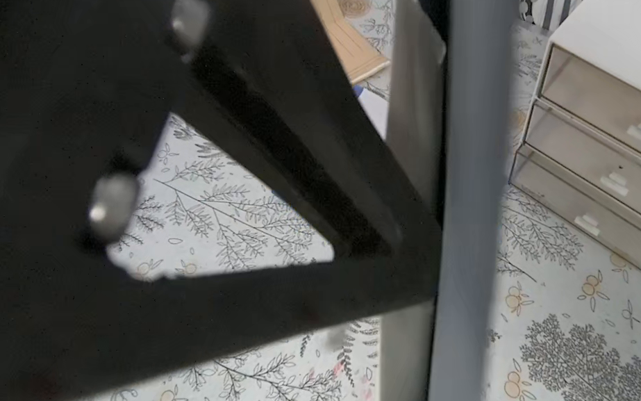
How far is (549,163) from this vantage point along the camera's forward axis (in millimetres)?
329

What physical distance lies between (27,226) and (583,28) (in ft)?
1.004

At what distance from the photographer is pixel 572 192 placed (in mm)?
326

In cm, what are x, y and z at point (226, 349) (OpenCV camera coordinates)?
(-1.1, 1.8, 6.5)

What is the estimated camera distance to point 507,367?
31.4 centimetres

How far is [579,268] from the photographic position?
0.336m

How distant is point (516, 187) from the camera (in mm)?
380

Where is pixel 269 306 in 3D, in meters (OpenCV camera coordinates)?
(-0.006, 0.014, 0.070)

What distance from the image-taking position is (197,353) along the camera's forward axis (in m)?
0.061

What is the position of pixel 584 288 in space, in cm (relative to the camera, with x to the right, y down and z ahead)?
(20.5, 6.5, 32.8)

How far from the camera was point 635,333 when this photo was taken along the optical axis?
0.304m

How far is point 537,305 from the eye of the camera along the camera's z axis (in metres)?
0.330

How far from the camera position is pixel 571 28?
26.6 centimetres
